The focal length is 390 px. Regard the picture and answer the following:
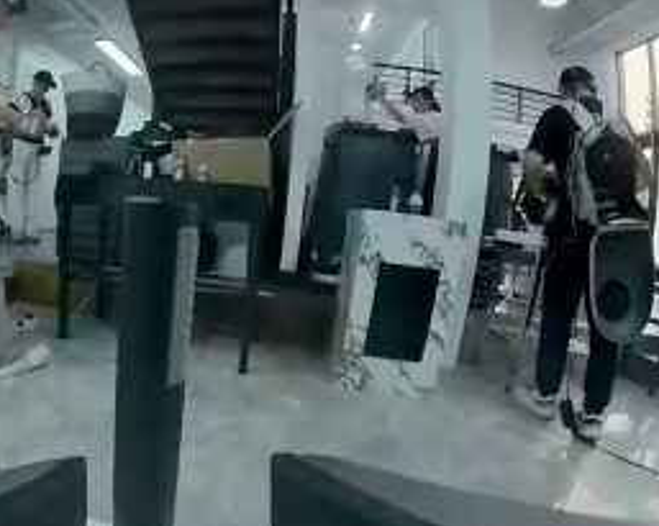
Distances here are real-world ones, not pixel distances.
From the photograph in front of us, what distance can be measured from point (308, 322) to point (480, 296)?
140.6 cm

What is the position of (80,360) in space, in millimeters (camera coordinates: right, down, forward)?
(-1354, 571, 1835)

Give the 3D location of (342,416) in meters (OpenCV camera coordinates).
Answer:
(0.092, 0.767, 1.954)

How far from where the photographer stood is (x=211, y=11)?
12.188ft

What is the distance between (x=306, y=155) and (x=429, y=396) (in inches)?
74.38

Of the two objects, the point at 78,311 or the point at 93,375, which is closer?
the point at 93,375

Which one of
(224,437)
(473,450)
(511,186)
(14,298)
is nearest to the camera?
(224,437)

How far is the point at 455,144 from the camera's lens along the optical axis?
112.20 inches

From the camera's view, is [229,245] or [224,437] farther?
[229,245]

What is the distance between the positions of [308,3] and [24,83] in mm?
3843

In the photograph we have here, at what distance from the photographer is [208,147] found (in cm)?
258.0

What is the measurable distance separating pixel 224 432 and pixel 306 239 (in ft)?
6.204

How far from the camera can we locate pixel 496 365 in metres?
3.166

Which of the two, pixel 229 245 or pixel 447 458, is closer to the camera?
pixel 447 458

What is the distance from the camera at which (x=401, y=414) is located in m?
2.119

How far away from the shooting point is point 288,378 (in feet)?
7.456

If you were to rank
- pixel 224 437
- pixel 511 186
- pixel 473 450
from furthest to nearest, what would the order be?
pixel 511 186, pixel 473 450, pixel 224 437

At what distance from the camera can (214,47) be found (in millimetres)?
4120

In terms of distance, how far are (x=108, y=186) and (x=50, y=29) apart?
14.477 feet

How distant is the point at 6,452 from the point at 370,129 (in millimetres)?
3068

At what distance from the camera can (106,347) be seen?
2104mm

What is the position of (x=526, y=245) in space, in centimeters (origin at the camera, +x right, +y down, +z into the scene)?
(142.8, -12.4, 290.4)

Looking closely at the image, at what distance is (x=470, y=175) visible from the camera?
2.890 meters
